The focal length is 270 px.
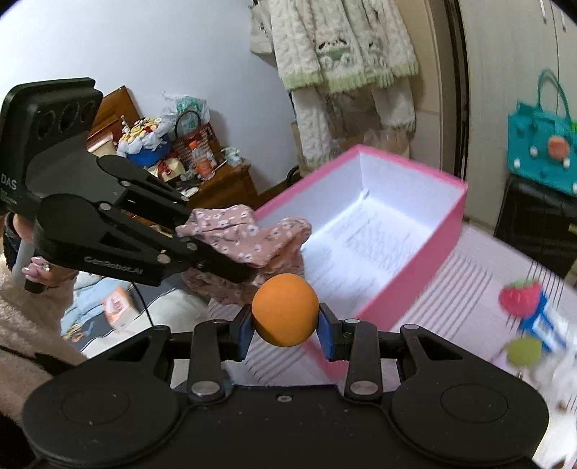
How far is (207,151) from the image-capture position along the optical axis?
1082 mm

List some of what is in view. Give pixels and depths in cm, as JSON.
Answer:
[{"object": "orange ball", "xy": [285, 310], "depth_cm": 12.4}, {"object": "box", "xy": [408, 162], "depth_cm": 36.1}]

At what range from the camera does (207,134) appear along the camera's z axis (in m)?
1.124

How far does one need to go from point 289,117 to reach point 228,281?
4.980 ft

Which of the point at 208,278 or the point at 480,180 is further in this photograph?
the point at 480,180

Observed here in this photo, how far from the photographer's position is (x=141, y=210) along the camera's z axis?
187 mm

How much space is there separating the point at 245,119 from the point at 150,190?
1339 mm

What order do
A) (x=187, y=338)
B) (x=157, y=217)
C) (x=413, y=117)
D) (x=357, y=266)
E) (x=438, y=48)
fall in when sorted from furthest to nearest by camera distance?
(x=413, y=117), (x=438, y=48), (x=357, y=266), (x=157, y=217), (x=187, y=338)

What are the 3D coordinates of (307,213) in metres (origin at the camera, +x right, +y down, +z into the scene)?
(0.038, -0.059, 0.423)

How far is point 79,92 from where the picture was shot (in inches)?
4.77

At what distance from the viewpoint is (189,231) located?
0.168 meters

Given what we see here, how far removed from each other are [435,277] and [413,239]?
78 millimetres

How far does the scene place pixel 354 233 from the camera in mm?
433

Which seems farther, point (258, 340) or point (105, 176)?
point (258, 340)

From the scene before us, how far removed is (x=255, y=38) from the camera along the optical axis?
1.057 meters

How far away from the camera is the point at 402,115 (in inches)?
40.32

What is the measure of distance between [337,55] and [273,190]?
1.034m

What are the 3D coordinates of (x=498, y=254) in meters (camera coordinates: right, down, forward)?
(0.336, 0.006, 0.323)
